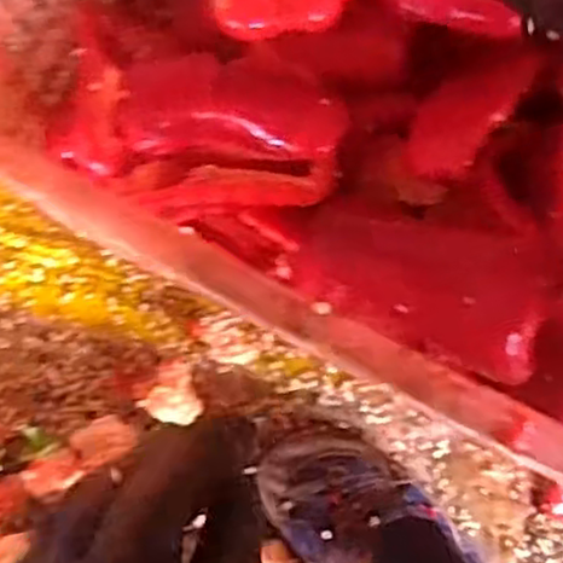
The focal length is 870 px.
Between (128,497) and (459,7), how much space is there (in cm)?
32.9

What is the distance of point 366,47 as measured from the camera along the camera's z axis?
50.1 cm

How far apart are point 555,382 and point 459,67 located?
191mm

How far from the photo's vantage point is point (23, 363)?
0.617 meters

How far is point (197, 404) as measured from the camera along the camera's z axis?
1.925 ft

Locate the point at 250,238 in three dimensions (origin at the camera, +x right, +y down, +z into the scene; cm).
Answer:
(-1.9, -2.7, 54.2)

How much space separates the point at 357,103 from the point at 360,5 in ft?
0.187

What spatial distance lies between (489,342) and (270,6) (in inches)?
8.50

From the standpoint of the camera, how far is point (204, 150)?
1.606 ft

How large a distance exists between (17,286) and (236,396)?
0.573 feet

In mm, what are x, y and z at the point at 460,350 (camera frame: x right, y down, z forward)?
(92, 35, 451)

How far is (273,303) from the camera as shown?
1.100 ft

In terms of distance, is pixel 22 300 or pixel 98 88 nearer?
pixel 98 88

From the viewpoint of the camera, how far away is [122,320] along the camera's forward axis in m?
0.617

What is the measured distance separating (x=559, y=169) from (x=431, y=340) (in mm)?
127

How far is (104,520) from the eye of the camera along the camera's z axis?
0.881 ft

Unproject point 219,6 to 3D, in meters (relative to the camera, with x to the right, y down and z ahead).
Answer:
(-0.035, -0.152, 0.470)

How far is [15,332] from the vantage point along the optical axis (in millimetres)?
619

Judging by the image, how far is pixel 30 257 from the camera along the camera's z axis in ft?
2.044

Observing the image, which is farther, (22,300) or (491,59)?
(22,300)

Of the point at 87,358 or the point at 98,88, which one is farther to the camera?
the point at 87,358
